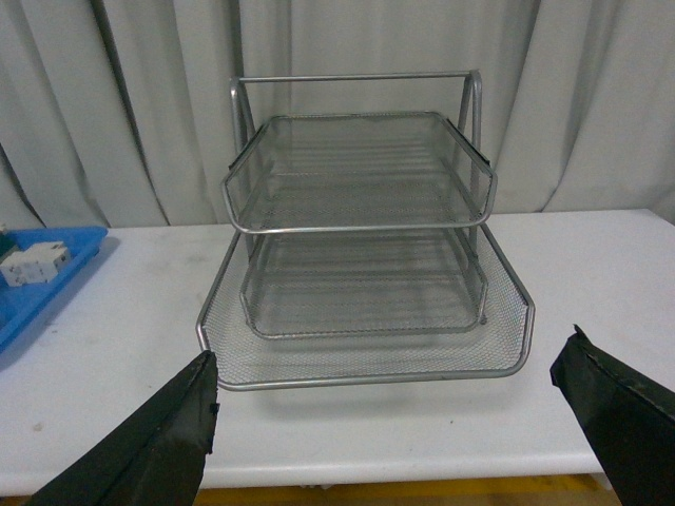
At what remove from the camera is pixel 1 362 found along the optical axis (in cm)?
49.2

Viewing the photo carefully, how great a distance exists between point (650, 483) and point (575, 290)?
0.560 m

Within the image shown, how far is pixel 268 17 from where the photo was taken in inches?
21.83

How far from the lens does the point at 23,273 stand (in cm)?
62.3

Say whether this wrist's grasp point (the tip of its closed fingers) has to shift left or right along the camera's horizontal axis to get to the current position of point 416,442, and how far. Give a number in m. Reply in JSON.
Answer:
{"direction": "right", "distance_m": 0.062}

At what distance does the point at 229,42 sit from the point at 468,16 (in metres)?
0.332

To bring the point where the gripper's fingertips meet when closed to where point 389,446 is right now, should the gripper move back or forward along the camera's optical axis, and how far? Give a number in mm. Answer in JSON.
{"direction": "forward", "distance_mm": 273}

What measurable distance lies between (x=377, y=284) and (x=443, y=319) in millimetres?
110

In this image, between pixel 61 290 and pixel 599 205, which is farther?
pixel 599 205

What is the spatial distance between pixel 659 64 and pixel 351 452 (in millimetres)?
675

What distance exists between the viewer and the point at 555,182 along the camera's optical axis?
709 millimetres

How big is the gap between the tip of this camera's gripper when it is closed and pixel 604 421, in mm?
50

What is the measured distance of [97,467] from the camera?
65 millimetres

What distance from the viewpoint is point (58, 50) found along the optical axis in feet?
1.897

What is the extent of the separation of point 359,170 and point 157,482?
0.647 metres

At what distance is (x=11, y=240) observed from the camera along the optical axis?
715mm

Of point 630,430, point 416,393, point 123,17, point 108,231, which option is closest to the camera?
point 630,430

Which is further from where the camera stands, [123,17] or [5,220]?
[5,220]

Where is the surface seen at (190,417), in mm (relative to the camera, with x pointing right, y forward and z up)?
(-29, 83, -32)

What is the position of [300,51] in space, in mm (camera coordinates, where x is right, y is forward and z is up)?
(-53, 587, 291)

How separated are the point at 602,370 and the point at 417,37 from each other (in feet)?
1.971

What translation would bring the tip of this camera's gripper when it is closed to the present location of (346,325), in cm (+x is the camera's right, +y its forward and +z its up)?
(0.2, 41.2, -5.9)

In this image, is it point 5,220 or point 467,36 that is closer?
point 467,36

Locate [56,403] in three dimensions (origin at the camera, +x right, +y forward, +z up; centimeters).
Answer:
(-29.5, 43.5, -15.2)

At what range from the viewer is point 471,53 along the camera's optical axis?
58.6 cm

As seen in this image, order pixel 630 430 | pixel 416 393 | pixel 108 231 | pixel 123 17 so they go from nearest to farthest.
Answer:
1. pixel 630 430
2. pixel 416 393
3. pixel 123 17
4. pixel 108 231

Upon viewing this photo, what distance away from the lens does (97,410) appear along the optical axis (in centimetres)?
42.5
